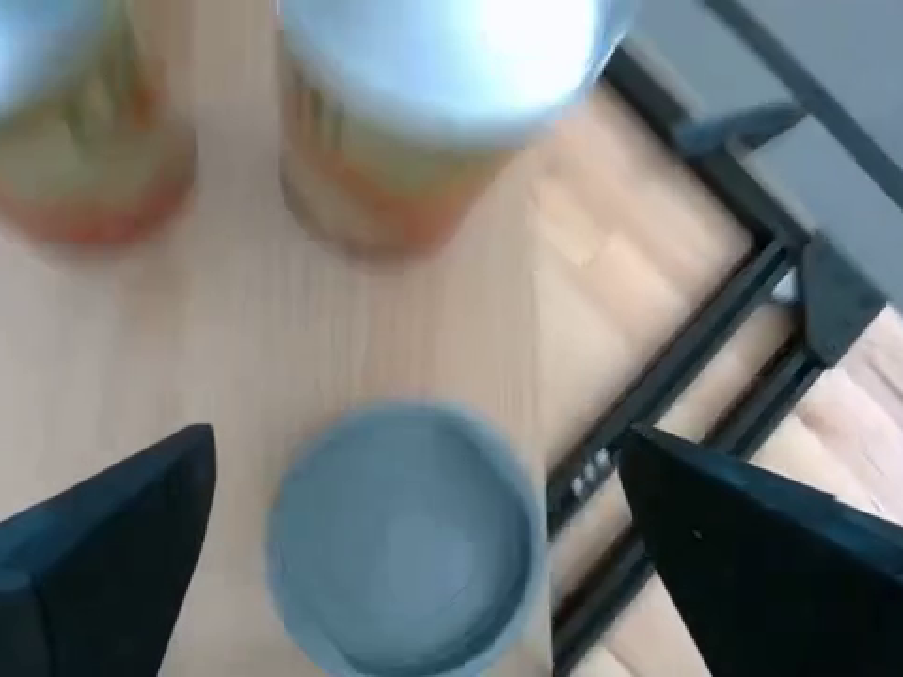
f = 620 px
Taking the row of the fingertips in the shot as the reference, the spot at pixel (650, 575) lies below it.
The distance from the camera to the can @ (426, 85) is 11 cm.
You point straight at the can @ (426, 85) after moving 0 cm to the left and 6 cm up.
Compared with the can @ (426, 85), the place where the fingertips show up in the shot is lower.
